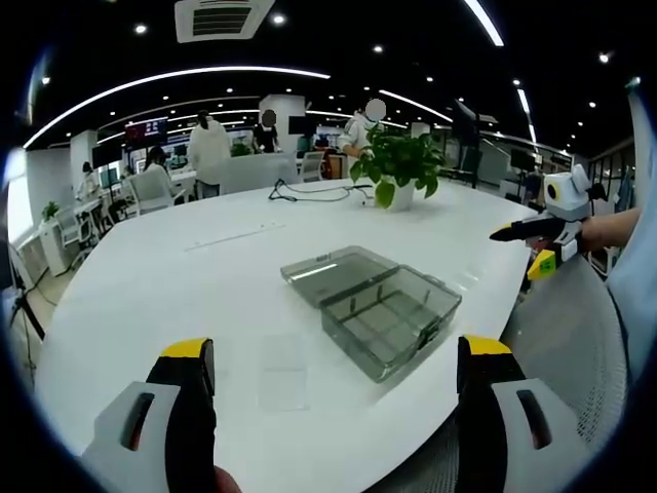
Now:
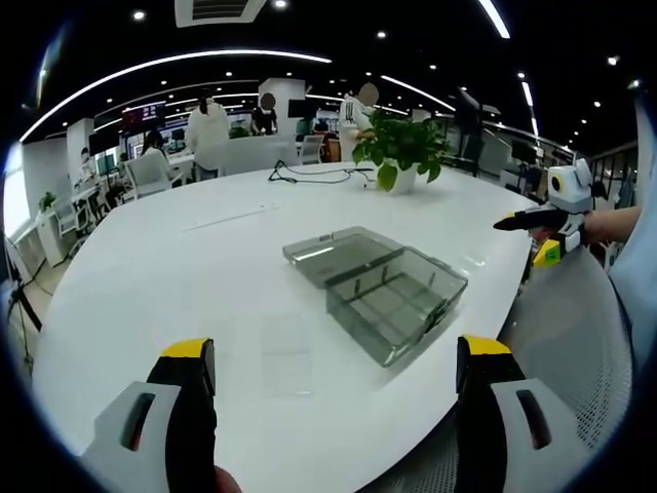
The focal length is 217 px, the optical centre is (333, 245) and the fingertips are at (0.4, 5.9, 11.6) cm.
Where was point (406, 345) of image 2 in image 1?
[398, 362]
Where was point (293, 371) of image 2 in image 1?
[290, 387]
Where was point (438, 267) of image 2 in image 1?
[433, 284]
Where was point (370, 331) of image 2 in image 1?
[362, 350]
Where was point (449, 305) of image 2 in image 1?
[442, 322]
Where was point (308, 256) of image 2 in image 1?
[305, 275]
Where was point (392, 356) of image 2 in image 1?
[386, 373]
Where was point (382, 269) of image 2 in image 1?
[377, 288]
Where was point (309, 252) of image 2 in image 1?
[306, 271]
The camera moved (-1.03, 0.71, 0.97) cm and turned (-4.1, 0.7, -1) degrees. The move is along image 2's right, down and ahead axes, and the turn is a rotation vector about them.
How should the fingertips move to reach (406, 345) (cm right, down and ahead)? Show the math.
Same point in image 1: (398, 362)
Lens distortion: noticeable, but triangulation still works here
Without the rotation = (398, 362) rotated by (4.1, -0.7, 1) degrees = (391, 343)
Parallax in x = 391 - 406 = -15 px
Pixels from centre = 391 - 333 = 58 px
Depth = (focal length * move right - pixels from centre * move ahead) / parallax = (217 * (-1.03) - 58 * 0.97) / (-15) = (-223.51 - 56.26) / (-15) = -279.77 / (-15) = 18.7 cm
Right of the camera: about 7.0 cm
Down from the camera: about 9.8 cm
Offset = (right, down, depth) - fingertips = (7.0, 9.8, 18.7) - (0.4, 5.9, 11.6) = (6.6, 3.9, 7.1) cm
Would the fingertips close on that exact spot? no
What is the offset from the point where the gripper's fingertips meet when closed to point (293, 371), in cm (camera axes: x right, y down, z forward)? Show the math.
Same point in image 1: (290, 387)
Lens distortion: too large to triangulate
Estimated depth: about 18.7 cm
Right of the camera: about -4.0 cm
Down from the camera: about 12.6 cm
Offset = (right, down, depth) - fingertips = (-4.0, 12.6, 18.7) - (0.4, 5.9, 11.6) = (-4.4, 6.7, 7.1) cm
Would the fingertips close on that exact spot? no
